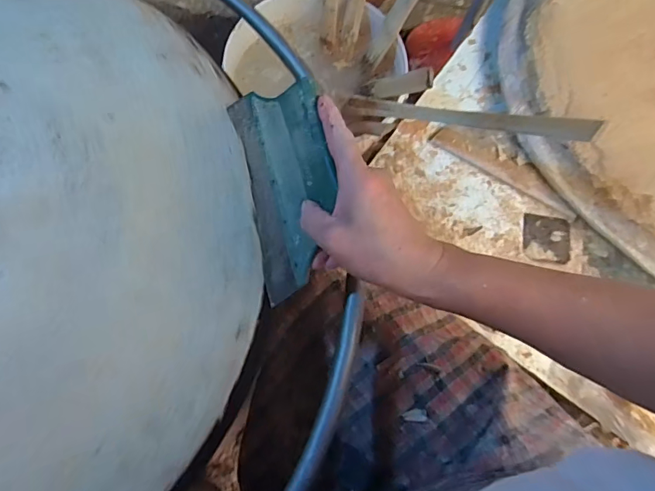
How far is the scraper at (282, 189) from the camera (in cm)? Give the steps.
Opposite edges: (249, 93), (292, 295)
Actual span ≈ 18.1 cm
Span in the image = √((292 - 249)² + (295 - 93)²) = 207 px
Focal length ≈ 460 px
Depth = focal length × actual span / span in the image = 460 × 18.1 / 207 = 40.2 cm
